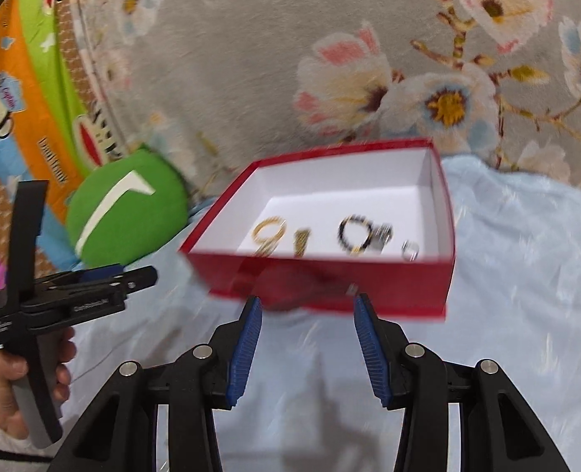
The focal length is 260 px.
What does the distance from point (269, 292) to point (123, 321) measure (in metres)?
0.29

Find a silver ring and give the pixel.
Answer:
[410, 250]

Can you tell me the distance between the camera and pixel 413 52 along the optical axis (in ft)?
0.92

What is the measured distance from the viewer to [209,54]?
37.5 cm

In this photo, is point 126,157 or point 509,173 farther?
point 126,157

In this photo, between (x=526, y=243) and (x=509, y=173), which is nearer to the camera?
(x=526, y=243)

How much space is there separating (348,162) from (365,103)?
0.11 m

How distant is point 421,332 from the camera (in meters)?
0.23

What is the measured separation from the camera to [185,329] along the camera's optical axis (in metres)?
0.32

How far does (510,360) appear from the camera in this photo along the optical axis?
0.16 metres

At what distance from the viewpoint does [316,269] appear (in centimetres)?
24.3

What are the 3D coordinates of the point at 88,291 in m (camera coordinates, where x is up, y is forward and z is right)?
(-0.037, 0.135, -0.139)

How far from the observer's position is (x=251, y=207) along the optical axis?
1.560 ft

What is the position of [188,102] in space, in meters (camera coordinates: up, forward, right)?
(0.275, 0.459, -0.215)

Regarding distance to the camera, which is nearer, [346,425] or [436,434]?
[436,434]

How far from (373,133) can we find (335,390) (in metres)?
0.39

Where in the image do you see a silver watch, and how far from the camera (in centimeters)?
(383,233), 34.2 centimeters

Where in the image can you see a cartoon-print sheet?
(17, 95)

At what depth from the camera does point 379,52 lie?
0.30m

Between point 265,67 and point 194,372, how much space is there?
1.474ft
